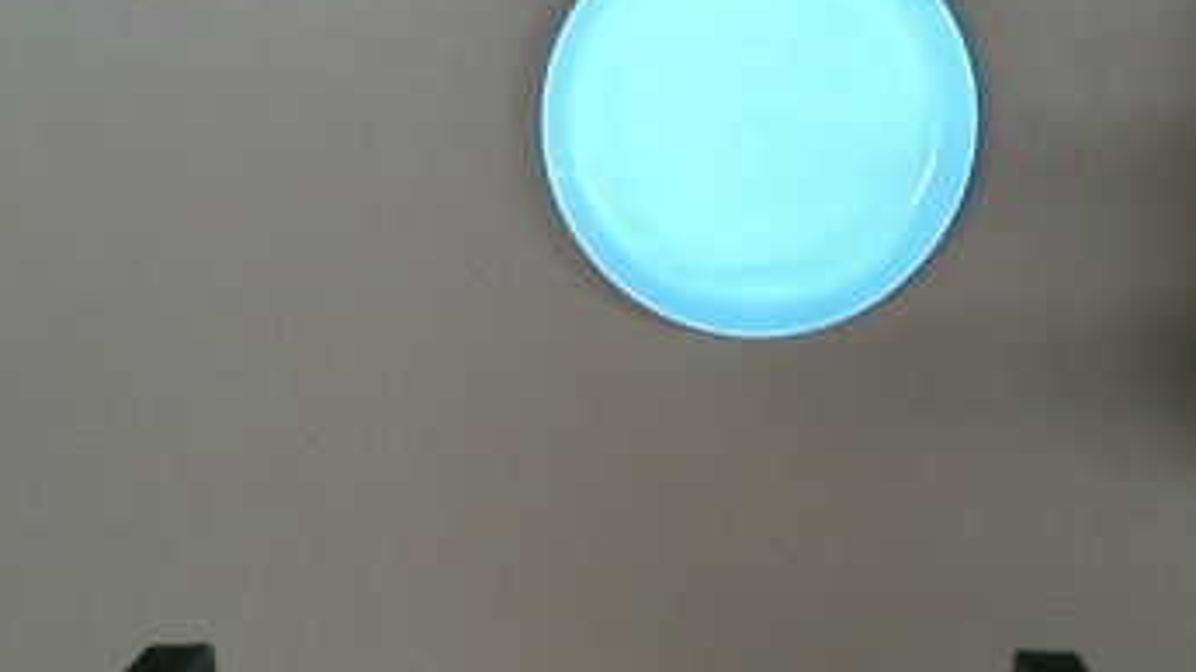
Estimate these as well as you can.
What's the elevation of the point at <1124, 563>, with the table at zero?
0.0 inches
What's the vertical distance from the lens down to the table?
23.3 inches
